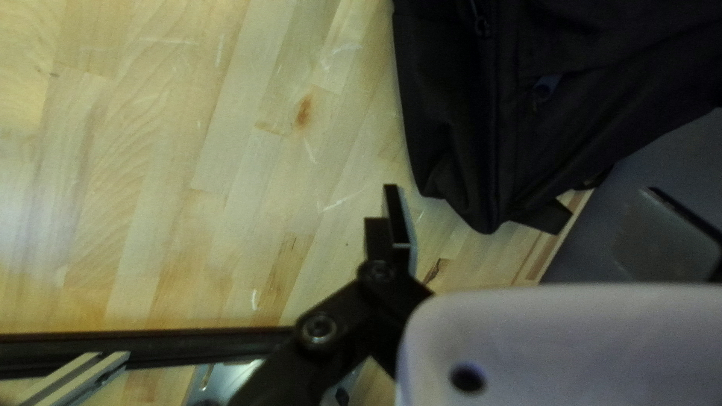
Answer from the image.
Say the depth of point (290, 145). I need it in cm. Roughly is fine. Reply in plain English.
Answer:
Around 30cm.
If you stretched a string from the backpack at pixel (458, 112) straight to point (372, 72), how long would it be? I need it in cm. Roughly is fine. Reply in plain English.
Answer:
Around 7cm, point to point.
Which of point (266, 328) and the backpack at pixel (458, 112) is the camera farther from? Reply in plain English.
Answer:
Point (266, 328) is more distant.
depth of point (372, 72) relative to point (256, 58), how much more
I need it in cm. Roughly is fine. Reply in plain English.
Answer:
Close to 5cm.
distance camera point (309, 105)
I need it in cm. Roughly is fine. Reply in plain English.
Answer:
29cm from the camera.
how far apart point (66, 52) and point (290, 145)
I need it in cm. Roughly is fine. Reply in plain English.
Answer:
roughly 14cm
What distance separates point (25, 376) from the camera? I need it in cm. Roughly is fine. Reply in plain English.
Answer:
I'd estimate 25cm.
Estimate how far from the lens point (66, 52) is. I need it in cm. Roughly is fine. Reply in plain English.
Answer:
21cm or so.
